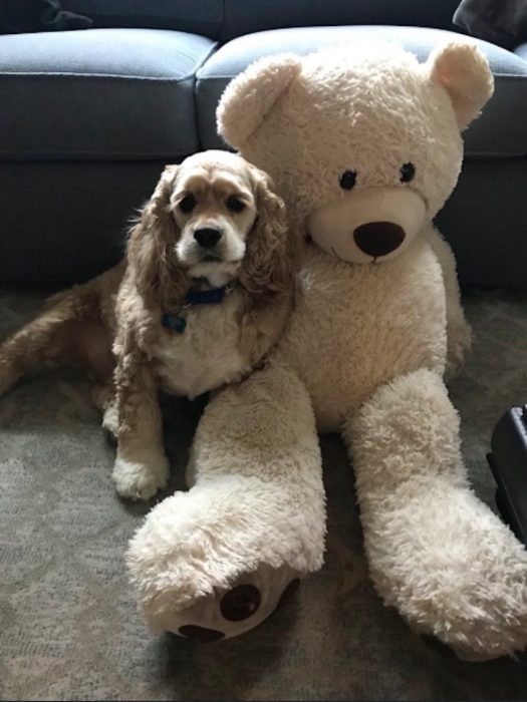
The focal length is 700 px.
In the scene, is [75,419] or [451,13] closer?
[75,419]

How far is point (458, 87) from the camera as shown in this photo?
1.31 meters

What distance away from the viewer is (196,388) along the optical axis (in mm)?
1359

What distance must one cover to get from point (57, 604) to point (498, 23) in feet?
5.50

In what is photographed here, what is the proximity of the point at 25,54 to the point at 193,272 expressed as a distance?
2.55 feet

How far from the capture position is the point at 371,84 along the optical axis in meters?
1.24

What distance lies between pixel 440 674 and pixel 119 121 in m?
1.28

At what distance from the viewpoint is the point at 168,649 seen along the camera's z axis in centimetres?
105

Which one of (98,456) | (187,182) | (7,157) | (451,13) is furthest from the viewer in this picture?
(451,13)

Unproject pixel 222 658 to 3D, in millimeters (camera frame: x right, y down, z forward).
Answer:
(-60, 446, 1021)

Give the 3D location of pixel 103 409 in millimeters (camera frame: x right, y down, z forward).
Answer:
(-339, 125, 1496)

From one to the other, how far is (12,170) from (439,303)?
3.52 ft

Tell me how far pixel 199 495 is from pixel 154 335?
336 mm

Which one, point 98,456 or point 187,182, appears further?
point 98,456

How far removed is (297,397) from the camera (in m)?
1.31

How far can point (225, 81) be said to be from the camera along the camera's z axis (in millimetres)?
1551

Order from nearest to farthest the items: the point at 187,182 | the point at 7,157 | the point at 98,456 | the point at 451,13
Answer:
the point at 187,182 < the point at 98,456 < the point at 7,157 < the point at 451,13

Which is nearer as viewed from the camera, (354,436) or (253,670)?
(253,670)

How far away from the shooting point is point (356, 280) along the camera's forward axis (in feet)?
4.36

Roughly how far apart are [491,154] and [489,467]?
71 cm

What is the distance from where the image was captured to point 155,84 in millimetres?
1564

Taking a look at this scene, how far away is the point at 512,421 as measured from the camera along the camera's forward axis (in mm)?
1130

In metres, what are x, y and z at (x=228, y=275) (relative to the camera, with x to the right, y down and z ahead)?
(-0.06, -0.14, 1.28)
